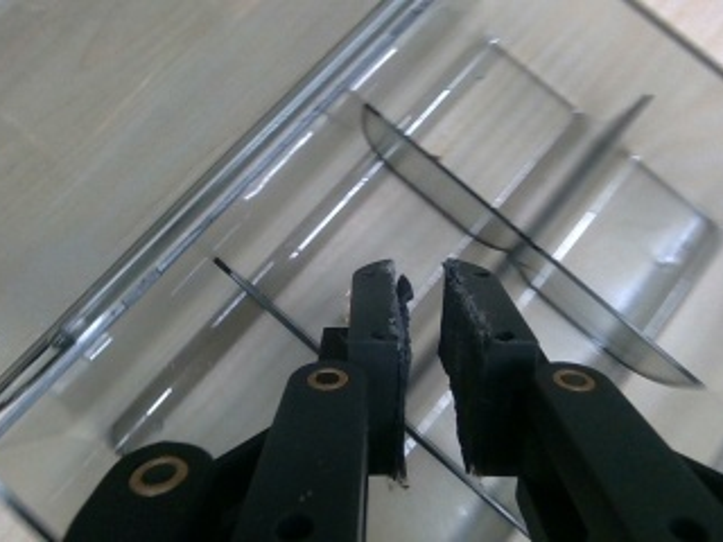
Give the pixel coordinates of a thin flat divider. Not visible? Then just say "n/a".
(260, 296)
what depth is the spot at pixel (468, 516) at
Use a full sentence.
From the look of it, the spot at pixel (468, 516) is 14.2 centimetres from the camera.
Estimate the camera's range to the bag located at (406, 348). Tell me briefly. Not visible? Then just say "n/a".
n/a
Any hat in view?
no
